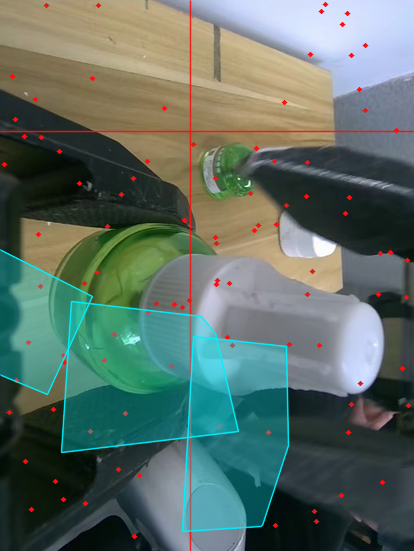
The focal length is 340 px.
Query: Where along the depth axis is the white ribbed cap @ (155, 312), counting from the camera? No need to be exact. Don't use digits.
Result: six centimetres
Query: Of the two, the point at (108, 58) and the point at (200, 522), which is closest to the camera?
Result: the point at (108, 58)
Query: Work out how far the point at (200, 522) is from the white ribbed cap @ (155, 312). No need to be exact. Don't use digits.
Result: thirty-three centimetres
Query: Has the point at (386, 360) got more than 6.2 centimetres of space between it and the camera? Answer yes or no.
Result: yes
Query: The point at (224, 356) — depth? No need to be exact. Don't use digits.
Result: six centimetres
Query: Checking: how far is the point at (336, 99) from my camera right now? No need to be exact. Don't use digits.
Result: sixty-three centimetres
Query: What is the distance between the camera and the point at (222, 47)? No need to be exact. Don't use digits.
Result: twenty-nine centimetres
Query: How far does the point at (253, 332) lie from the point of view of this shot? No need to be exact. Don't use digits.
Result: five centimetres
